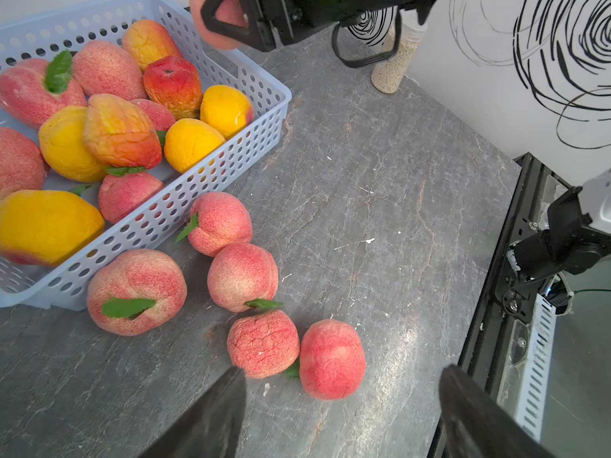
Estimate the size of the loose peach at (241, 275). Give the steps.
Real size ~ 5.8 cm
Edges: (228, 244), (251, 300)
Apparent size = sqrt((251 - 228)**2 + (300 - 244)**2) = 61 px
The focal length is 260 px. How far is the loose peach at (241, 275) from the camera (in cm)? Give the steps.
Distance from the camera = focal length * real size / apparent size = 260 * 5.8 / 61 = 24.7 cm
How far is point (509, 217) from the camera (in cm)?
50.5
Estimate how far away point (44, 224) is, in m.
0.223
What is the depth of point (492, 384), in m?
0.349
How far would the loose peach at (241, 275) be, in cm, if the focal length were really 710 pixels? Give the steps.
Distance from the camera = focal length * real size / apparent size = 710 * 5.8 / 61 = 67.5 cm
